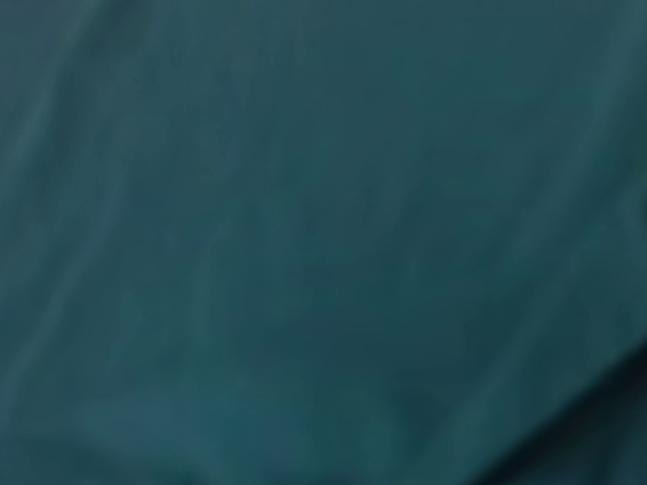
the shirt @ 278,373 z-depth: 40.1 centimeters
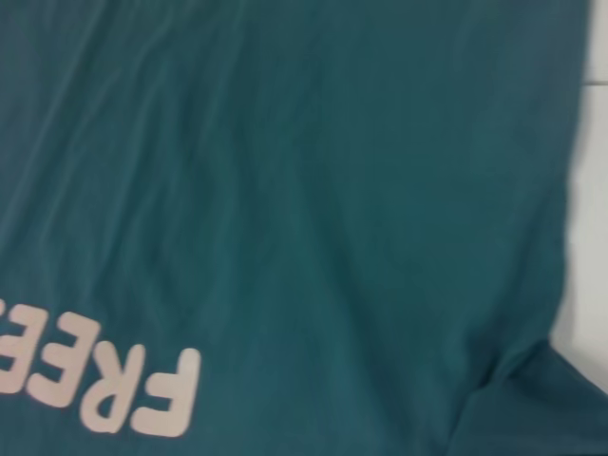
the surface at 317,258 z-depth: 32.2 centimeters
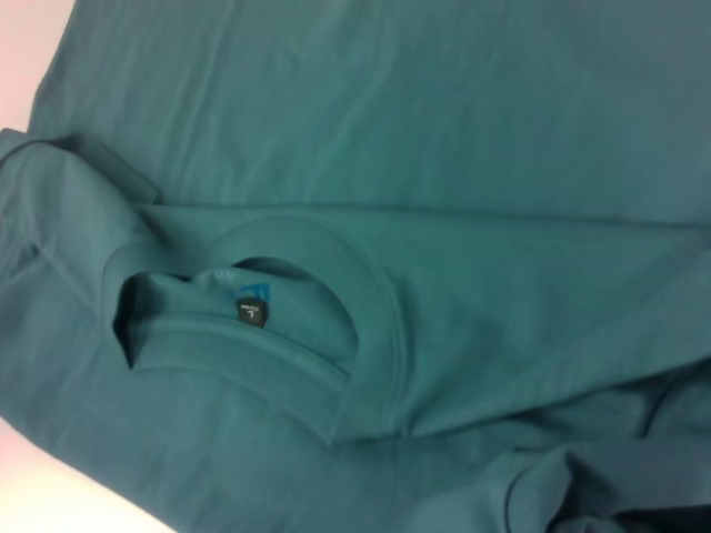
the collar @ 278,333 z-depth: 34.9 centimeters
